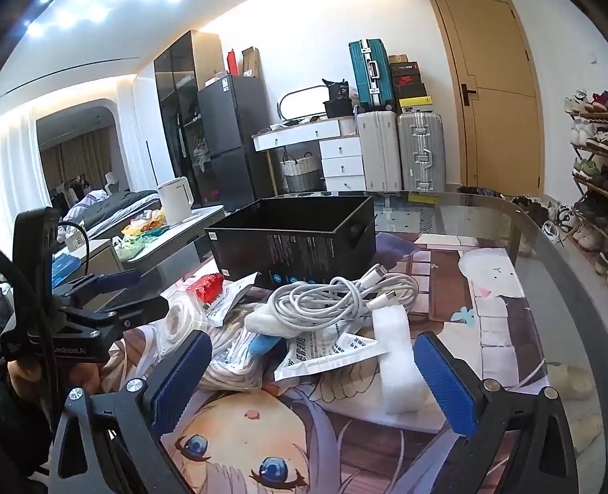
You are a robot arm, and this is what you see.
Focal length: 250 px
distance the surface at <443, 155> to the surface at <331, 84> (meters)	1.05
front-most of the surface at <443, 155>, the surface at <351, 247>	surface at <351, 247>
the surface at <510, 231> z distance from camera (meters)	0.30
